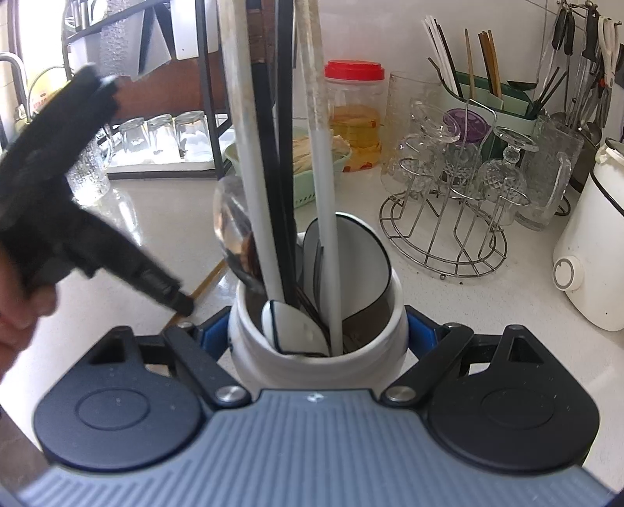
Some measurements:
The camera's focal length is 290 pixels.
- Depth to the point at (344, 102), please. Measure in inches. Digits only.
= 15.3
- Is the point at (216, 39) farther from the camera than the point at (129, 156), or is it the other way around?
= point at (129, 156)
- Tell me the depth offset from the point at (523, 335) to the point at (482, 169). Measure in inches. Digits only.
= 9.1
- Is the point at (203, 222) less than 19 inches out from the lens?
= yes
